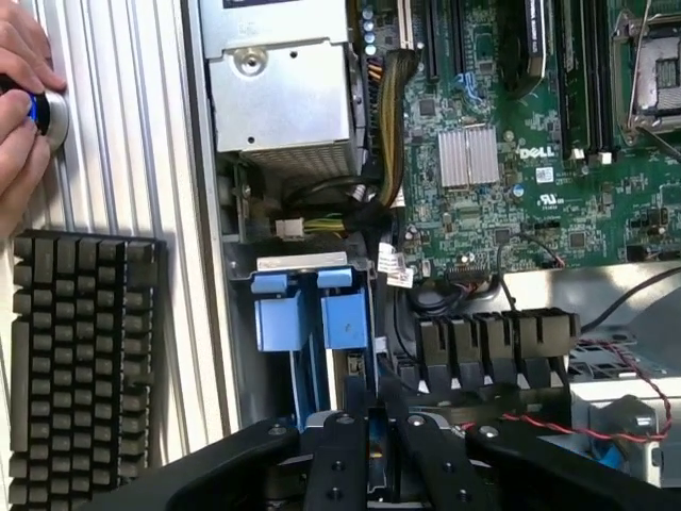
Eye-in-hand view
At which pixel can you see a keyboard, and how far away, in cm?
(80, 363), 35.5 centimetres
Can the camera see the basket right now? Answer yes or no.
no
